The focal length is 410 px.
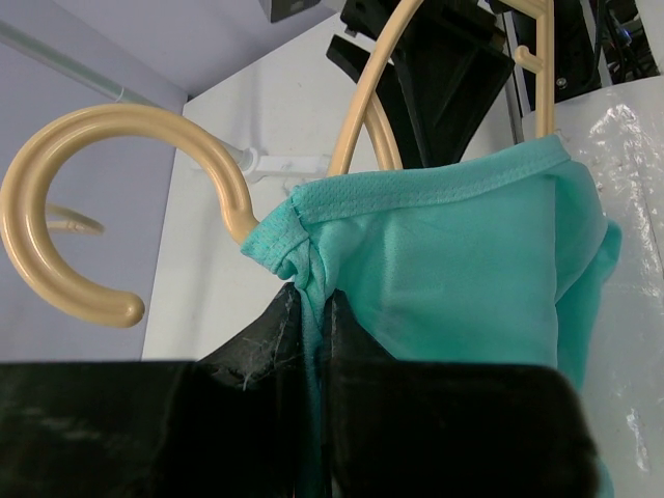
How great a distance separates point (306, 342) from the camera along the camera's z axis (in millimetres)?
112

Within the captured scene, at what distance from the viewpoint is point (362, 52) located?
28.8cm

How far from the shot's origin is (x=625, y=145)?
0.402 m

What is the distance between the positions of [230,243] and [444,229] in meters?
0.602

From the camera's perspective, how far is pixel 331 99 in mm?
670

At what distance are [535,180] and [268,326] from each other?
0.444 feet

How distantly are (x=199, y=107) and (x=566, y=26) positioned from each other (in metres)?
0.740

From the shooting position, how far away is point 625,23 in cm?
43.9

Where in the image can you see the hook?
(60,211)

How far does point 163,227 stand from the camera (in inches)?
34.02

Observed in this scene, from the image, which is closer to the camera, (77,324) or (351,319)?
(351,319)

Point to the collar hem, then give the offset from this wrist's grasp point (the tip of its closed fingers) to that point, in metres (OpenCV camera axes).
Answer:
(300,264), offset (-0.004, -0.013, -0.024)

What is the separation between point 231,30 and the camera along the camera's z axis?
82.7 cm

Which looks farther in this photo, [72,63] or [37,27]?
[37,27]

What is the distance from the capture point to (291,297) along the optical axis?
127 millimetres

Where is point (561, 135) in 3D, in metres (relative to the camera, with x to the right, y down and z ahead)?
(0.248, -0.127, 0.437)

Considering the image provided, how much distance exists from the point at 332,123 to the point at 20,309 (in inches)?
22.71

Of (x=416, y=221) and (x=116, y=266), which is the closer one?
(x=416, y=221)

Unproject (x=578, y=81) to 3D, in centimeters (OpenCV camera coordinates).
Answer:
(26.7, -18.6, 43.7)
